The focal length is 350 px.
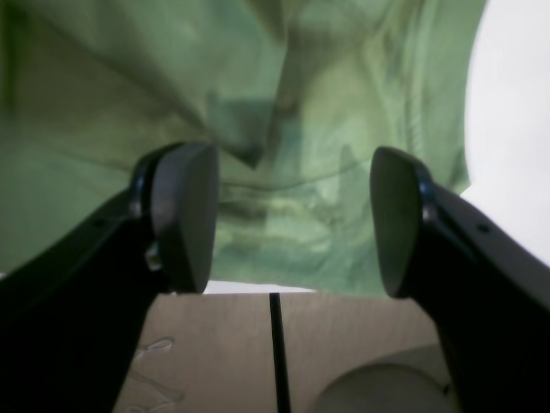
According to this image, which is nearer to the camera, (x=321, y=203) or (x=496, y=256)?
(x=496, y=256)

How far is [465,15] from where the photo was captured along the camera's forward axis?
14.3 centimetres

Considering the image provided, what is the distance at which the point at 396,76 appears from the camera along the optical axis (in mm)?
153

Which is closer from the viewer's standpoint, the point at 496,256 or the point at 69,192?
the point at 496,256

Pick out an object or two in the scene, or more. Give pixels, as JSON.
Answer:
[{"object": "floor", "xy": [238, 349]}]

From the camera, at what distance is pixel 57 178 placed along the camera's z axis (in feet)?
0.538

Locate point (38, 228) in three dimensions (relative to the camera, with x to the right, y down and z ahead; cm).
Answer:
(-11.5, 1.1, 17.4)

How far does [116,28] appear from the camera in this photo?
0.133 m

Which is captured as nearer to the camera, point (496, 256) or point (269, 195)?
point (496, 256)

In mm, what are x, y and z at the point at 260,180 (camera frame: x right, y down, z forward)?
(-7, -13, 170)

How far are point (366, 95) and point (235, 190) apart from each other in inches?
3.01

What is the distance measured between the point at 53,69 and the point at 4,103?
0.086 feet

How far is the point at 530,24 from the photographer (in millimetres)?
148

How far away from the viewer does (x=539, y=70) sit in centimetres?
15.8

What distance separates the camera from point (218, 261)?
0.625 feet

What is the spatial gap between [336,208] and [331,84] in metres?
0.063

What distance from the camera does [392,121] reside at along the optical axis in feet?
0.534

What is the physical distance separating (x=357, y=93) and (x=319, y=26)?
0.108ft
